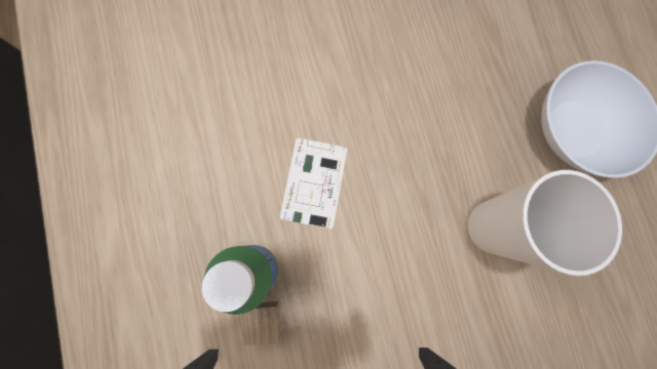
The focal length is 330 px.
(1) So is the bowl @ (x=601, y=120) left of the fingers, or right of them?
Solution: Measured against the claw, the bowl @ (x=601, y=120) lies right.
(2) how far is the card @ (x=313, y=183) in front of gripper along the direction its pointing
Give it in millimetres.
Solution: The forward distance from the fingertips along the tool axis to the card @ (x=313, y=183) is 191 millimetres.
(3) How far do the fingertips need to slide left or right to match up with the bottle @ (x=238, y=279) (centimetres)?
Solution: The sideways correction needed to align the end effector with the bottle @ (x=238, y=279) is 5.0 centimetres to the left.
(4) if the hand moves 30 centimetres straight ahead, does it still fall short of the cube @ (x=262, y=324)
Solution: nope
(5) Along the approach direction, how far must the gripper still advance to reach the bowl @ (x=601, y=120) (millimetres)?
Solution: Counting only the direction the gripper points, the bowl @ (x=601, y=120) is ahead of the jaw tips by 219 millimetres.
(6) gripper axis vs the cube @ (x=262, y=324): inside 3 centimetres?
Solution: nope
